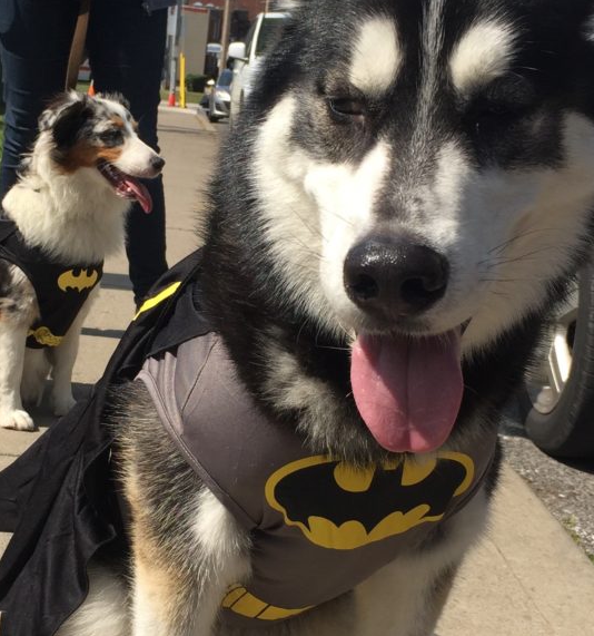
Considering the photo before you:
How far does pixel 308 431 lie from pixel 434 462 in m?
0.24

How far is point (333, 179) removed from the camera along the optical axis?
179 centimetres

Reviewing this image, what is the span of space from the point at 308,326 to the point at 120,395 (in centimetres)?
47

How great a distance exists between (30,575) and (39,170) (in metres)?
2.93

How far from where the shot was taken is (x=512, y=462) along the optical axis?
448 centimetres

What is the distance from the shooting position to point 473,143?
179cm

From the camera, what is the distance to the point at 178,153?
16717 millimetres

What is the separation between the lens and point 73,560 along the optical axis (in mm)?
2061

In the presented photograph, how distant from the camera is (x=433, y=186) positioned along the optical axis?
1710 millimetres

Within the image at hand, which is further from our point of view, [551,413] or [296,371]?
[551,413]

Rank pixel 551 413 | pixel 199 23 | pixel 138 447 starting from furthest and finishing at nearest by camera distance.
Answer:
1. pixel 199 23
2. pixel 551 413
3. pixel 138 447

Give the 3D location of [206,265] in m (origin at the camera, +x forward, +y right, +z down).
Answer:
(2.11, -0.18, -0.10)

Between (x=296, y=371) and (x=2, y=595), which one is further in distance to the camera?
(x=2, y=595)

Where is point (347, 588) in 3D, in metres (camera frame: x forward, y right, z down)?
(1.99, 0.10, 0.51)

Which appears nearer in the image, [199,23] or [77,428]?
[77,428]

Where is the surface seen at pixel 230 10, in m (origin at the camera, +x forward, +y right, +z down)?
(56.21, -3.50, -15.95)

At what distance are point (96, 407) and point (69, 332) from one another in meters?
2.63

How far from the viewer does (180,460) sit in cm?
192

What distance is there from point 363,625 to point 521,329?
666 mm

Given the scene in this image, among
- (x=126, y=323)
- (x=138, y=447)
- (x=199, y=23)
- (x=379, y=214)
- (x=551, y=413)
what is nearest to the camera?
(x=379, y=214)

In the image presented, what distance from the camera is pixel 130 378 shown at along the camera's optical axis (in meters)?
2.18

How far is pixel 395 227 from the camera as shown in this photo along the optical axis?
1642 millimetres

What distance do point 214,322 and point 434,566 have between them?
24.9 inches
